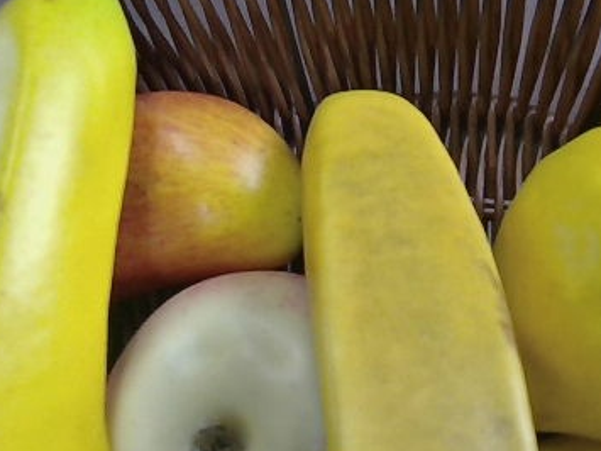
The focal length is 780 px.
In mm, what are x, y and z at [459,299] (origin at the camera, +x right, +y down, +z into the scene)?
(27, 13, 132)

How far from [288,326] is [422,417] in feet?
0.191

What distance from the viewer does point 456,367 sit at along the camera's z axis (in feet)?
0.412

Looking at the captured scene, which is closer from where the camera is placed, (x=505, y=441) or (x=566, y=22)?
(x=505, y=441)

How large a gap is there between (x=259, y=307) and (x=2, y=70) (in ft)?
0.255

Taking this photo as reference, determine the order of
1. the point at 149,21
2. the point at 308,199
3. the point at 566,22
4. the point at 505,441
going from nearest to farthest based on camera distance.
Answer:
the point at 505,441, the point at 308,199, the point at 566,22, the point at 149,21

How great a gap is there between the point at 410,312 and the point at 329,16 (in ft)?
0.396

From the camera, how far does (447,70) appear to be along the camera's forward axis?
22.9cm

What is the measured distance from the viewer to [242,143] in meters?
0.209

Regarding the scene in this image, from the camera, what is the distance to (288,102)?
250 millimetres

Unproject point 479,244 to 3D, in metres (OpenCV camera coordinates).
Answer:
(0.033, 0.004, 0.141)

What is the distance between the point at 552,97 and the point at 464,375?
0.126 metres

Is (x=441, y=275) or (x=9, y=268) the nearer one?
(x=441, y=275)

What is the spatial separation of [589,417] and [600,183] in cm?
5.1

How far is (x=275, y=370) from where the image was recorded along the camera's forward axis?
0.172 metres

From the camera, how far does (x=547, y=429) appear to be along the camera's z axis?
0.177 meters

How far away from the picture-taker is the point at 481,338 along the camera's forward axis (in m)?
0.128

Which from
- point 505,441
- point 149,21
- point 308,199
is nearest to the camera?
point 505,441

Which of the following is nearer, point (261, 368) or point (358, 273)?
point (358, 273)

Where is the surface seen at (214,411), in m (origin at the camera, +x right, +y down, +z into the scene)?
(-0.019, 0.041, 0.173)

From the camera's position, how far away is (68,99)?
18.0 centimetres

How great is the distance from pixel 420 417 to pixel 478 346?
0.015m

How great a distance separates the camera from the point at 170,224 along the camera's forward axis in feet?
0.666
